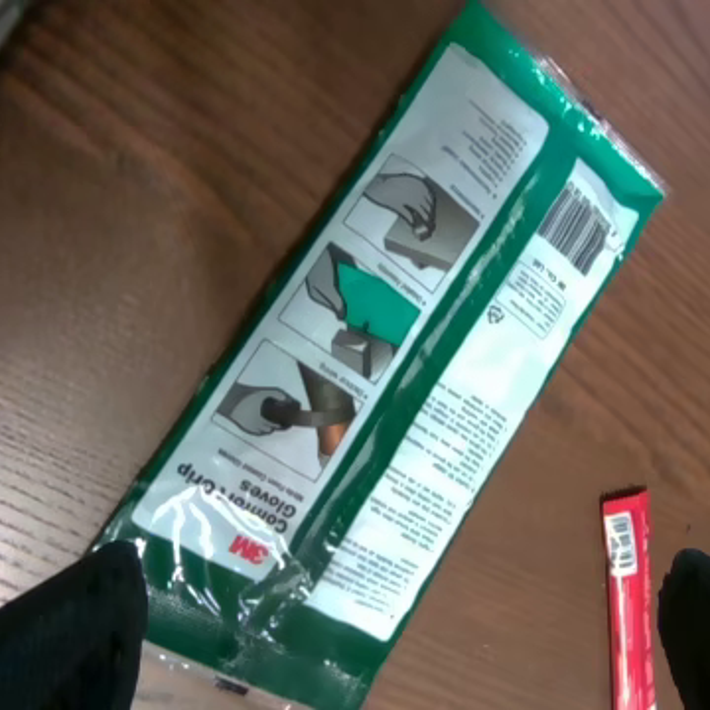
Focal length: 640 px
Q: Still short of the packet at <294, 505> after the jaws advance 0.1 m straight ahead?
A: yes
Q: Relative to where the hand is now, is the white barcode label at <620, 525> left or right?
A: That's right.
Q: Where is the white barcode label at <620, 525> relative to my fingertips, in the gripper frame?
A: It's 0.114 m to the right, 0.159 m down and 0.196 m forward.
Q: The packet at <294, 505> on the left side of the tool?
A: yes
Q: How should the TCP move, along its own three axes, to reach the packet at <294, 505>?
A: Using the gripper's own axes, the move from the fingertips to the packet at <294, 505> is 0.046 m to the left, 0.100 m down and 0.140 m forward.
